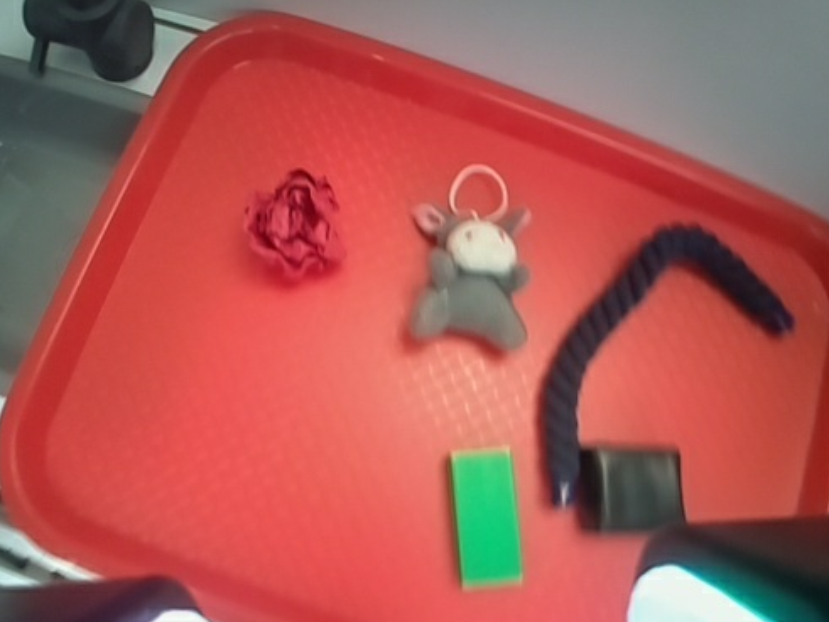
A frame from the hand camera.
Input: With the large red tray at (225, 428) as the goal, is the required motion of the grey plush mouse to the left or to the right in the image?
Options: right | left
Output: left
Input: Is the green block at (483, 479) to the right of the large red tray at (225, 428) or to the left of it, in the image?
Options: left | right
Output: right
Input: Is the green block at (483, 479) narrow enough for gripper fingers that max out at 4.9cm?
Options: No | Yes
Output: Yes
